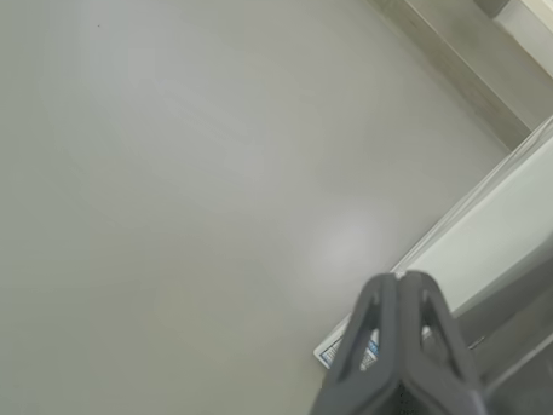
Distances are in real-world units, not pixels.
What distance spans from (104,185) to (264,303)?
0.266 m

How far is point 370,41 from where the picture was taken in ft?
4.196

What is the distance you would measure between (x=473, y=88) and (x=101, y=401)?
93.8cm

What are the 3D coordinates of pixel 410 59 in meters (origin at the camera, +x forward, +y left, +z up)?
(1.276, -0.298, 0.327)

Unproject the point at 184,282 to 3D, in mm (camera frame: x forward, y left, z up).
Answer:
(820, 117, -101)

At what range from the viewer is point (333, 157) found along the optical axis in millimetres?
1055

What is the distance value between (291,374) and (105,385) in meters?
0.234

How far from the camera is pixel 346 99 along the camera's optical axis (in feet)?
3.773

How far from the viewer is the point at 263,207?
937 mm

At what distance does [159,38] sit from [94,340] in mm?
517

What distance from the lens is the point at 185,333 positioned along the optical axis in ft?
2.571

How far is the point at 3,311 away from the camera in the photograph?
71.6 cm

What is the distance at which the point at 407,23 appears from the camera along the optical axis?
126.7 cm

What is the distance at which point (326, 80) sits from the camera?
1149mm

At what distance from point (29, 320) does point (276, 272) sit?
322 mm

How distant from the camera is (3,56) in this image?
88.2cm

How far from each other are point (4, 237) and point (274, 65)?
1.811 ft

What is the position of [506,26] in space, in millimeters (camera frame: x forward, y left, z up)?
(1328, -543, 435)
